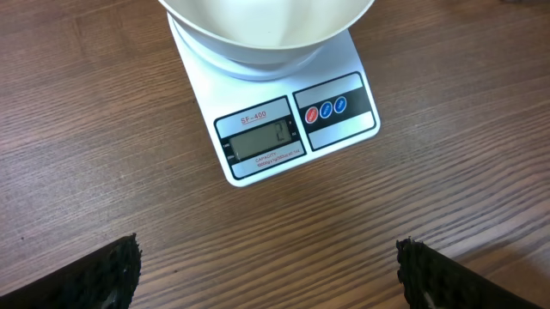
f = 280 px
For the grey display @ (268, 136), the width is 1.9 cm.
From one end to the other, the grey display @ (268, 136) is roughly 5.1 cm.
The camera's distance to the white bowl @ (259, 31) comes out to 23.7 cm.
